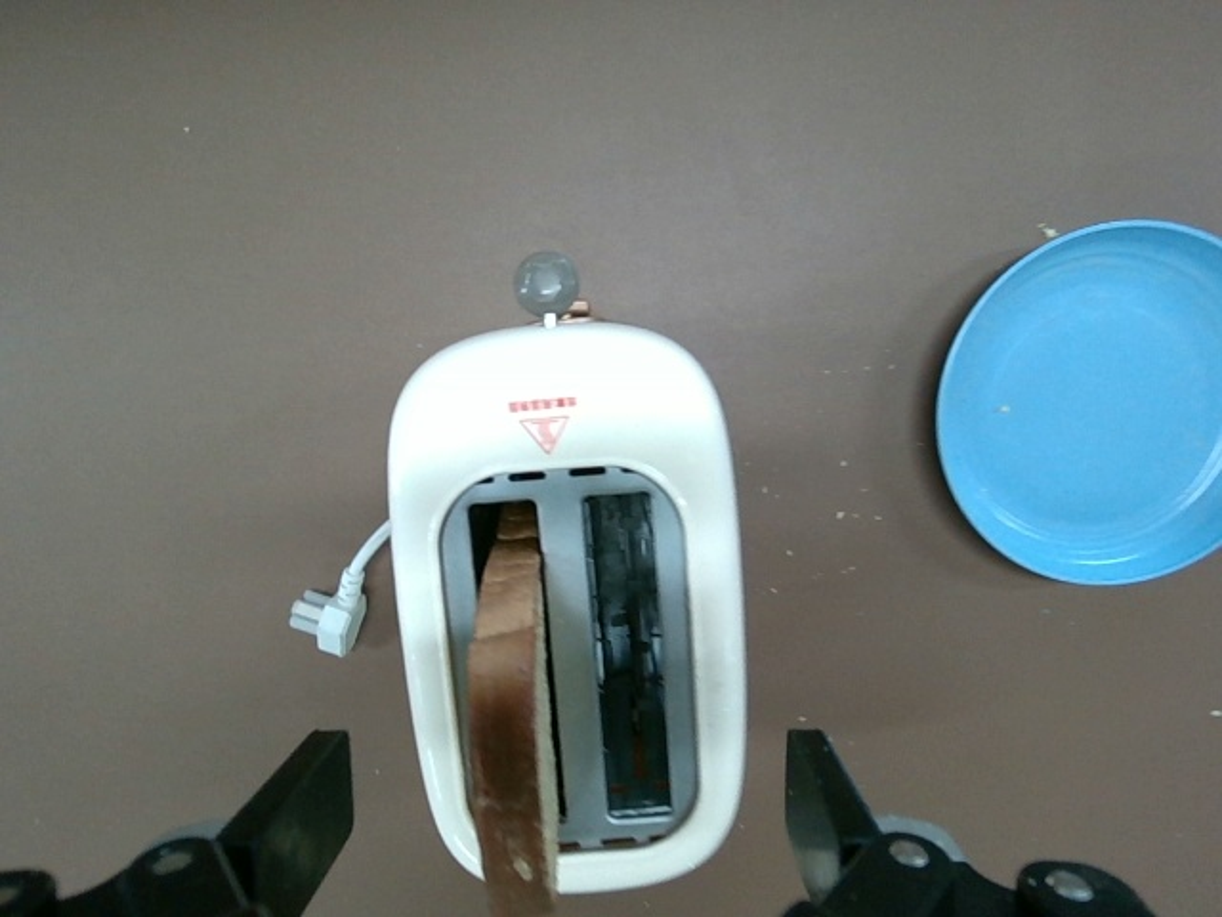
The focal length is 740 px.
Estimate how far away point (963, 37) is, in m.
0.393
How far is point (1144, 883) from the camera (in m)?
0.466
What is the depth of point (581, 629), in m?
0.275
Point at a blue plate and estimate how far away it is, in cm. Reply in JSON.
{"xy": [1079, 396], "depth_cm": 41.3}
